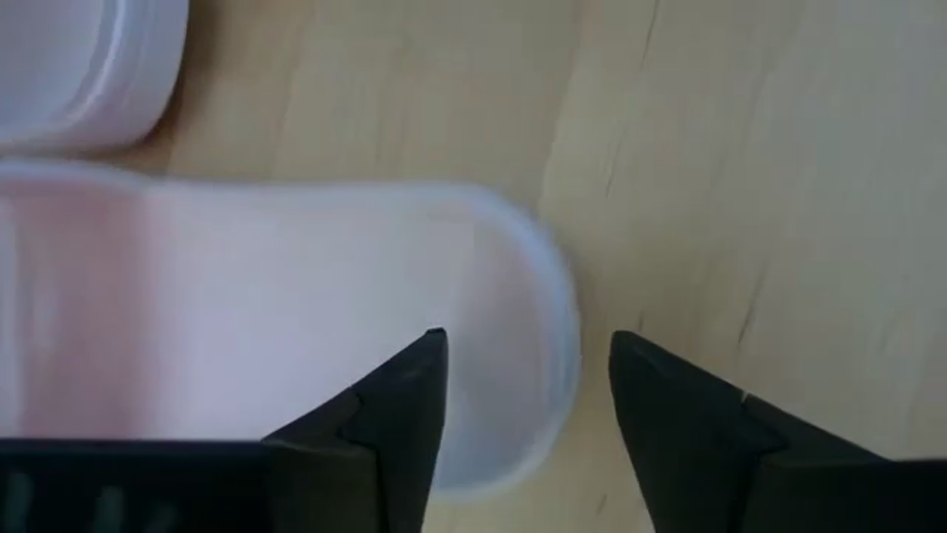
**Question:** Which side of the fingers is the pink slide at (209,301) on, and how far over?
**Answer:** 98 millimetres to the left.

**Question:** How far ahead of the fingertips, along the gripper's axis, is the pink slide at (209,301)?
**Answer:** Roughly 47 millimetres.

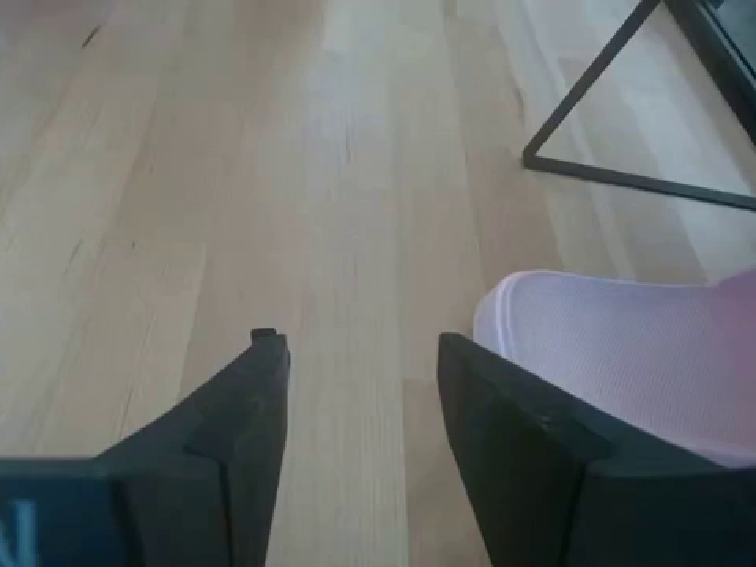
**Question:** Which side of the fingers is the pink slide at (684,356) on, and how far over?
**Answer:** 169 millimetres to the right.

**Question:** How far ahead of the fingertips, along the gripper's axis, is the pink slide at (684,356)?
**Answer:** Roughly 119 millimetres.

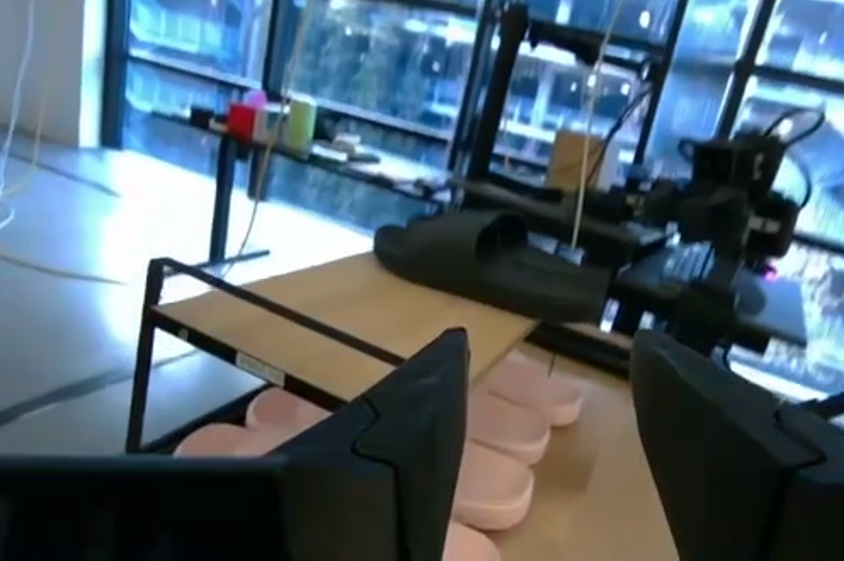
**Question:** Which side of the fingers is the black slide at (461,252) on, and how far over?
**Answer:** 39 millimetres to the left.

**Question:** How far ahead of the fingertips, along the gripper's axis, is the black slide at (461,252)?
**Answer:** Roughly 384 millimetres.

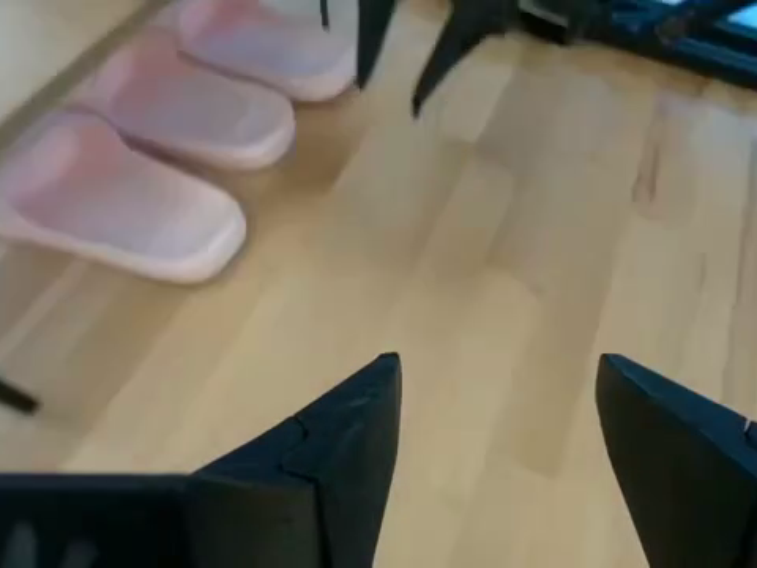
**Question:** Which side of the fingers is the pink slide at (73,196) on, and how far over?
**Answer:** 292 millimetres to the left.

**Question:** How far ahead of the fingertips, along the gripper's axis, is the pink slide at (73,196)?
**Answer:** Roughly 291 millimetres.

